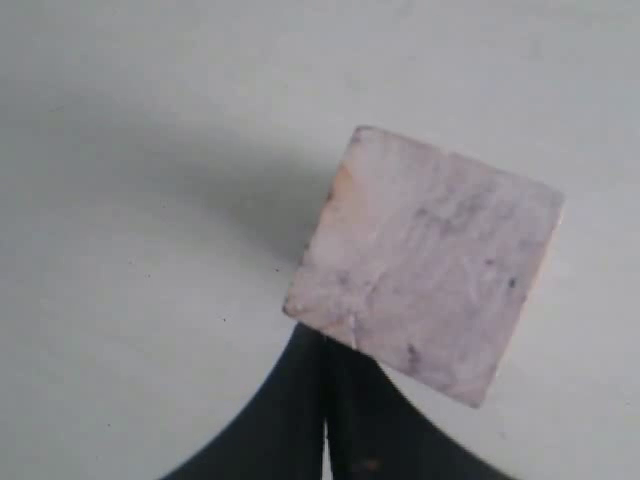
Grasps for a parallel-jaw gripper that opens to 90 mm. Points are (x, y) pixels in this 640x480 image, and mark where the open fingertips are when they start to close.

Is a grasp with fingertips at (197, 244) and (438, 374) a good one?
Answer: No

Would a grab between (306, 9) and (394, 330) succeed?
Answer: No

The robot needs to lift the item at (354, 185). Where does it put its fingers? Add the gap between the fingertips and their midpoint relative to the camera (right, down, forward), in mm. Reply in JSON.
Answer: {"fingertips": [[310, 216], [569, 323]], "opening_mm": 62, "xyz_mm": [25, 10, 114]}

